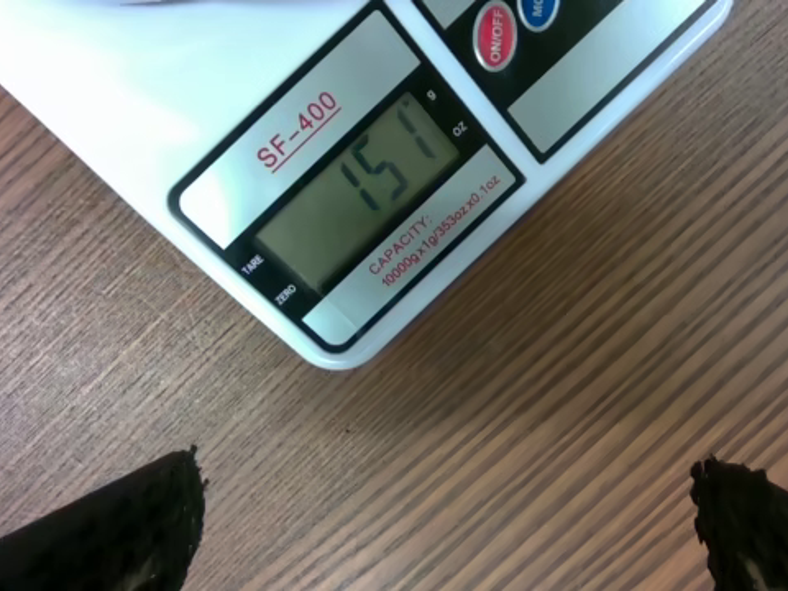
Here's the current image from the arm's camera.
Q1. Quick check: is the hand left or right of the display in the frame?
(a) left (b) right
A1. b

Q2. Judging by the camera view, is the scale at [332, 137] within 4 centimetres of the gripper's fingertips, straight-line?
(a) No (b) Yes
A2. a

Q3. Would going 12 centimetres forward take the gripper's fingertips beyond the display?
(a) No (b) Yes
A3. b

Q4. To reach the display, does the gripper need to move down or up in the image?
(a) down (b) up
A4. b

